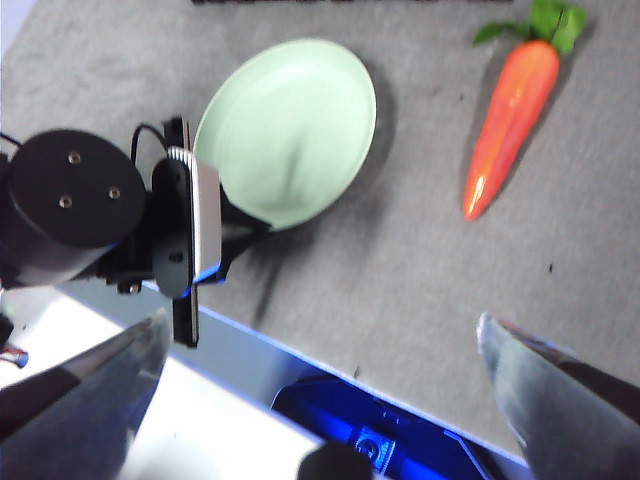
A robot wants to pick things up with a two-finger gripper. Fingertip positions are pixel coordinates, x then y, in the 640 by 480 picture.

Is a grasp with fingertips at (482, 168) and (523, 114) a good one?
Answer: No

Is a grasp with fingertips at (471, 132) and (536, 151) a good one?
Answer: Yes

